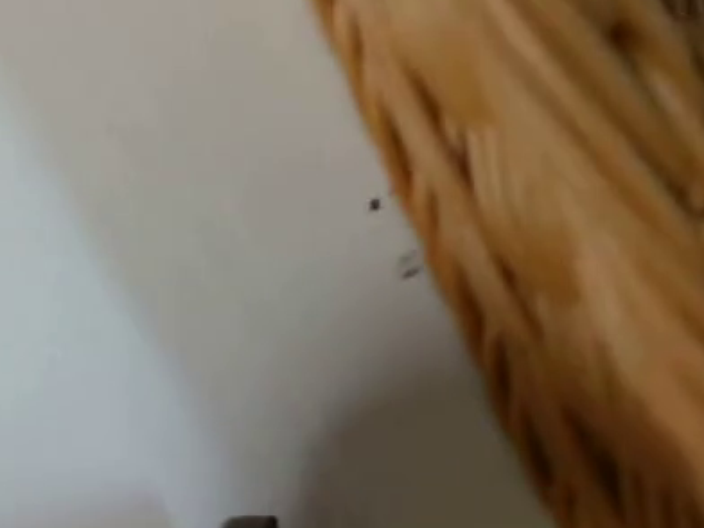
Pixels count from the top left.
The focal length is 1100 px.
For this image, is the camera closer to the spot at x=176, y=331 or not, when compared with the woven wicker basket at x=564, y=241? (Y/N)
N
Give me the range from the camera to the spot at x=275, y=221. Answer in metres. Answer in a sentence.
Seen from the camera, the spot at x=275, y=221 lies at a depth of 0.147 metres.
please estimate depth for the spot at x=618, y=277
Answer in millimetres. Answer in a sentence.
The depth of the spot at x=618, y=277 is 108 millimetres.
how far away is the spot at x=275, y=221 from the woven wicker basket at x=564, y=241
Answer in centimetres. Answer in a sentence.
The actual distance between the woven wicker basket at x=564, y=241 and the spot at x=275, y=221 is close to 4.7 centimetres.
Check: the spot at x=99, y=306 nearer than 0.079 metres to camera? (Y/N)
N
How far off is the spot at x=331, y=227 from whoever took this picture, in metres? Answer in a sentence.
Measured from the camera, the spot at x=331, y=227 is 0.152 metres away.
